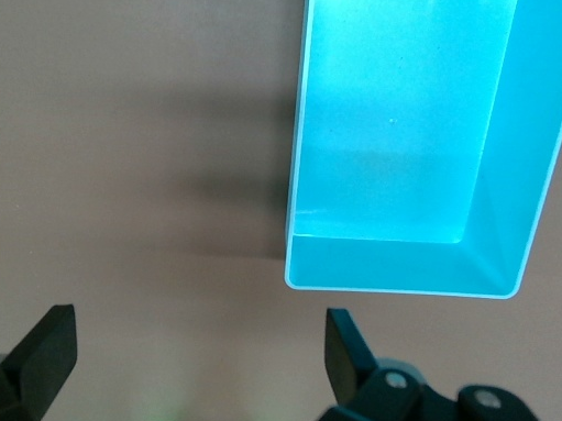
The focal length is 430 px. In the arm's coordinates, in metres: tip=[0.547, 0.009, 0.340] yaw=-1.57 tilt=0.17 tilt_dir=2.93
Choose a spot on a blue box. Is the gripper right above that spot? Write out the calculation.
Blue box: pixel (439, 82)
Where the gripper would land: (230, 134)
Error right in the image ≈ 0.232 m
Error up in the image ≈ 0.058 m
Image right, in the arm's axes = (cos(yaw), sin(yaw)) = (cos(-1.57), sin(-1.57)) = (0.001, -1.000)
Image up, in the arm's axes = (-sin(yaw), cos(yaw)) = (1.000, 0.001)
Move = error right × image right + error up × image up = 0.232 × (0.001, -1.000) + 0.058 × (1.000, 0.001) = (0.058, -0.232) m
New position = tip + move = (0.547, 0.009) + (0.058, -0.232) = (0.605, -0.223) m
Distance to move = √(0.058² + (-0.232)²) = 0.239 m
Lined up (within 0.02 m)? 0.239 ≥ 0.02, so no
